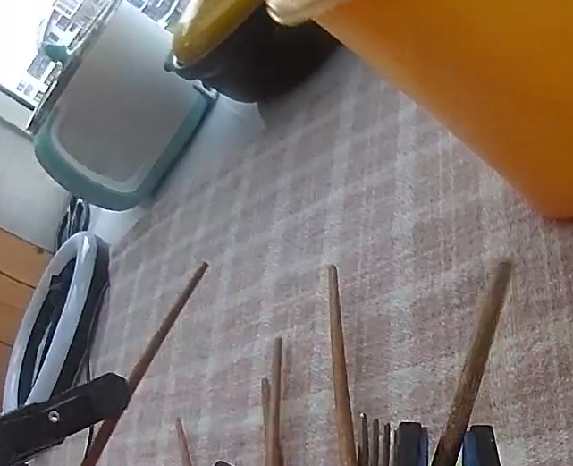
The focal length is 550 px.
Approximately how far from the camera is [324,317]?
27.2cm

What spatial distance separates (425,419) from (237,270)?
0.186 metres

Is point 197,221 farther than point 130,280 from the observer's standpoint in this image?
No

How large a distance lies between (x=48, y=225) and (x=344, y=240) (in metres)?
0.648

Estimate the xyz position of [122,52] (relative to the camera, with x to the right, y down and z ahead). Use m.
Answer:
(-0.166, -0.174, 0.501)

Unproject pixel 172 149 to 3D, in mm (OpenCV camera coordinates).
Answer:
(-118, -85, 553)

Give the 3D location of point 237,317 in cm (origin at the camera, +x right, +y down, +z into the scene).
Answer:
(-3.1, 5.1, 33.4)

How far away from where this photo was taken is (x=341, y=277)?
0.908 ft

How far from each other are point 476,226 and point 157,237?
1.098 feet

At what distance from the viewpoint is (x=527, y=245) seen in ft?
0.658

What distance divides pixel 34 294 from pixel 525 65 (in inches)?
28.15

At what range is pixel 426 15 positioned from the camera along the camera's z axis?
117 millimetres

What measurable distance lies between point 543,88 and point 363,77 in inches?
9.40

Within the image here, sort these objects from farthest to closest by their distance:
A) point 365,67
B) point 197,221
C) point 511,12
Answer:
point 197,221 → point 365,67 → point 511,12

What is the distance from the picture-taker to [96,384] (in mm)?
240

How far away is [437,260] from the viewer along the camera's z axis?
233 millimetres

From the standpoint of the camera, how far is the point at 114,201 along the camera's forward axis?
531mm

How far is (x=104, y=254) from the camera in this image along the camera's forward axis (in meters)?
0.585

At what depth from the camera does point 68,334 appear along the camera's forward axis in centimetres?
50.5

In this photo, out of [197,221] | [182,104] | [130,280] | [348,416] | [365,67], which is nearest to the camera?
[348,416]

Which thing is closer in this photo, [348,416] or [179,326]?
[348,416]

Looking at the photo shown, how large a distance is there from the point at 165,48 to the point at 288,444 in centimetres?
42.7

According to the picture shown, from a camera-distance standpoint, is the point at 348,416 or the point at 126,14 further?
the point at 126,14
